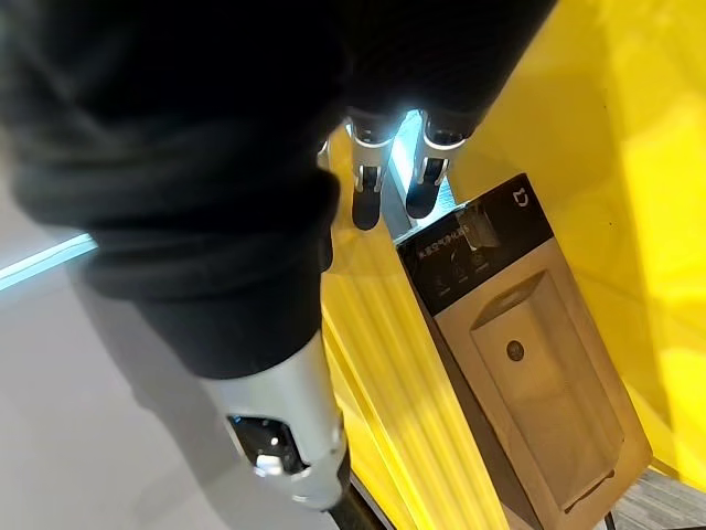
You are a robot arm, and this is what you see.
Prompt: Is the surface at [690, 193] less than 90 cm from the camera?
Response: Yes.

Prompt: The surface at [611, 133] and the surface at [552, 154]: which of them is farther from the lens?
Response: surface at [552, 154]

Prompt: What's the distance to the surface at [193, 340] from the camera position? Report lengths in centimeters. Leave out the unit.
Response: 8.0

Prompt: camera distance: the surface at [396, 276] less than the surface at [556, 481]?
Response: Yes.

Prompt: What's the depth of the surface at [406, 327] in this frame? Report lengths in centimeters. Leave out the unit.
Response: 22.8

